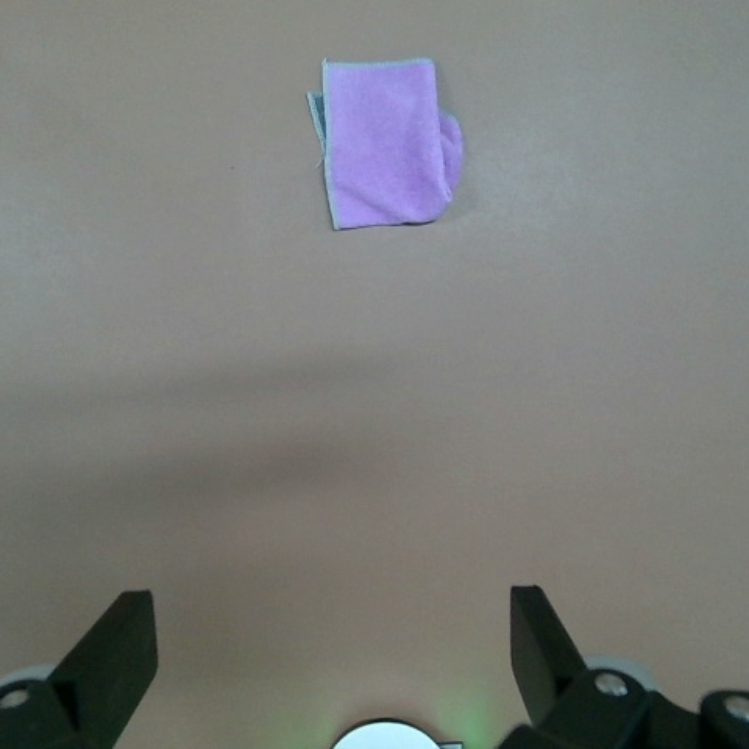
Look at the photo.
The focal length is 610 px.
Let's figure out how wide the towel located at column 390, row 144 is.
0.136 meters.

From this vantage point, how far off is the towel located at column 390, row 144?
0.583 meters.

